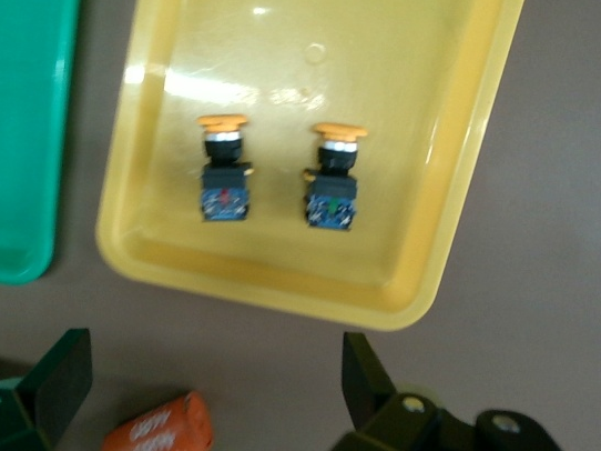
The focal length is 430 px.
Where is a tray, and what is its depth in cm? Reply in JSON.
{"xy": [468, 140], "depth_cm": 31.9}
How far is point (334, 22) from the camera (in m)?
0.328
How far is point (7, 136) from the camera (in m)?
0.337
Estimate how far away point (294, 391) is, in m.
0.371
